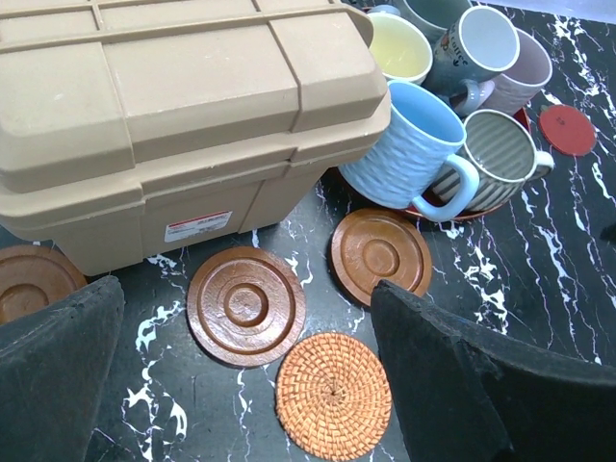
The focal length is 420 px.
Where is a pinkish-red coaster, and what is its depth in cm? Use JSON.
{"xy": [566, 130], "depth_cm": 55.5}
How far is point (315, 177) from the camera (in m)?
0.316
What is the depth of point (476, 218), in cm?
47.3
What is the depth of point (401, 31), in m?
0.432
